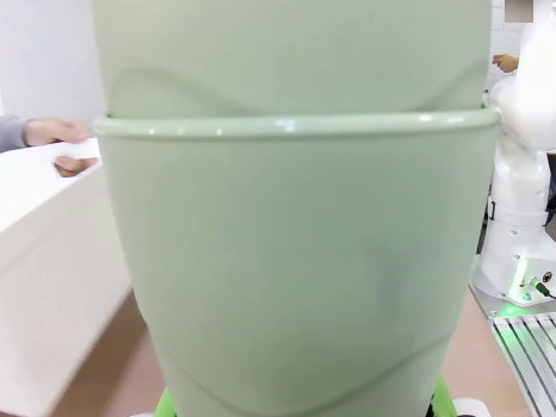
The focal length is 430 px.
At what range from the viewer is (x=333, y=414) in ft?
0.251

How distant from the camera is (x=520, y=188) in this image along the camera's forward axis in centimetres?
66.0

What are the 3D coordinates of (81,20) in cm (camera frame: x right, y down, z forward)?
(-114.5, -113.8, 223.1)

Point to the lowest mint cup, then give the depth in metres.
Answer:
[295, 306], 0.066 metres

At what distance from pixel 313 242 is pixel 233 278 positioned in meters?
0.014

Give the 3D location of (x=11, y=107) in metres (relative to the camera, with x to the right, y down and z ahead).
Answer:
(-1.186, -0.475, 1.656)

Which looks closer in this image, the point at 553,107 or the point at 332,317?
the point at 332,317

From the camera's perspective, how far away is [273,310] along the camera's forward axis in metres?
0.066

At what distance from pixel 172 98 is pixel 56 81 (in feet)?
7.751

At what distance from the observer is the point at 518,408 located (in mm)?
324

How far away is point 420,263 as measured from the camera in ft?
0.217

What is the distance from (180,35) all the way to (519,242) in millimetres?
772

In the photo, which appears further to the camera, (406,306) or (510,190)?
(510,190)

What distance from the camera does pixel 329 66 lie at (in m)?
0.054

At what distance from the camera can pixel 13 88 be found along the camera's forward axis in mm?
1665

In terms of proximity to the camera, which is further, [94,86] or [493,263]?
[94,86]

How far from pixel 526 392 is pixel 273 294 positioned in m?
0.613

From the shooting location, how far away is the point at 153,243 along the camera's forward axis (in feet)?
0.225
